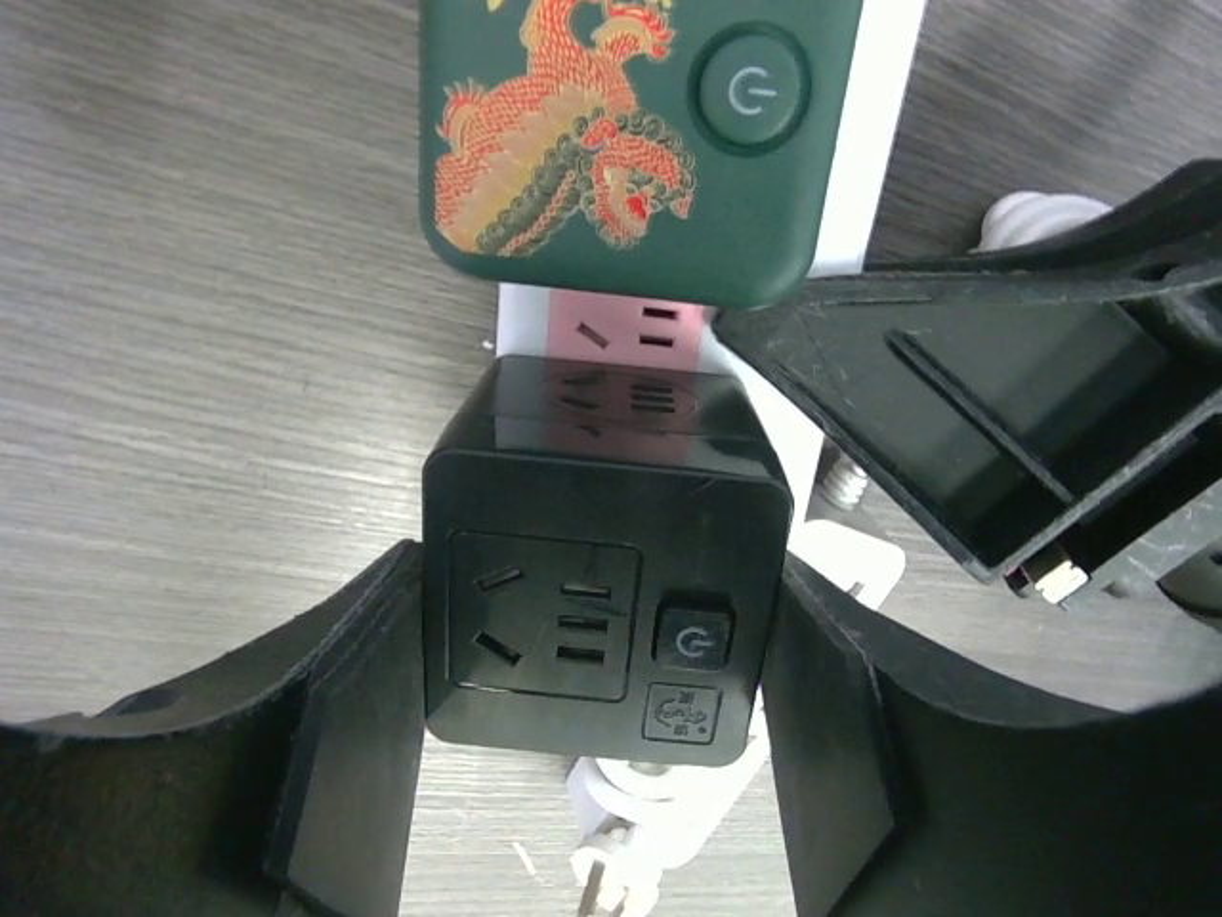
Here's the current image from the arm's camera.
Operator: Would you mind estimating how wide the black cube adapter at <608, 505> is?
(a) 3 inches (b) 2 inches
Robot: (b)
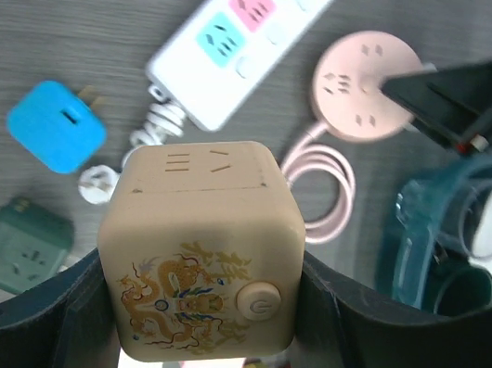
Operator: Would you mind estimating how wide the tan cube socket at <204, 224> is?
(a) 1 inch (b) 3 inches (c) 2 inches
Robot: (c)
